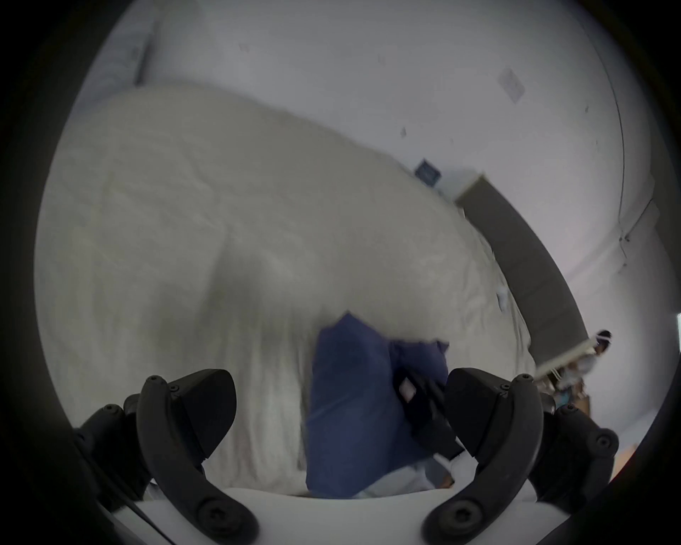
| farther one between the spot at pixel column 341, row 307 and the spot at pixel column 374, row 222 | the spot at pixel column 374, row 222 |
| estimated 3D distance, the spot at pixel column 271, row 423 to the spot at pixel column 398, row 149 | 1247 millimetres |
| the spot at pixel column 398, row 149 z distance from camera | 979 millimetres |
